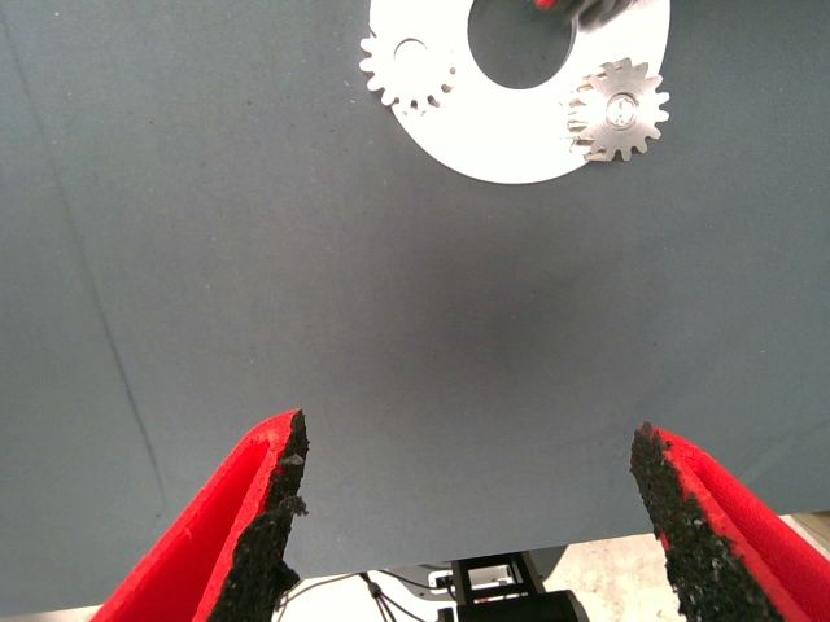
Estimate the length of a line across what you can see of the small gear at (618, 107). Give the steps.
Physical size: about 4.2 cm
Edge pixels: (618, 61), (618, 150)
Size in pixels = 150 - 61 = 89 px
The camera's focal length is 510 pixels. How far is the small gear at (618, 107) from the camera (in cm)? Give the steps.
Distance from the camera = focal length * physical size / size in pixels = 510 * 4.2 / 89 = 24.1 cm
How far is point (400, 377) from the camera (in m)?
0.298
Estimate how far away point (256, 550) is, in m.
0.069
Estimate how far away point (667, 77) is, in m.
0.251
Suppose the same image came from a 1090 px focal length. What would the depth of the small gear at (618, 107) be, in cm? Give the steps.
Distance from the camera = focal length * physical size / size in pixels = 1090 * 4.2 / 89 = 51.4 cm
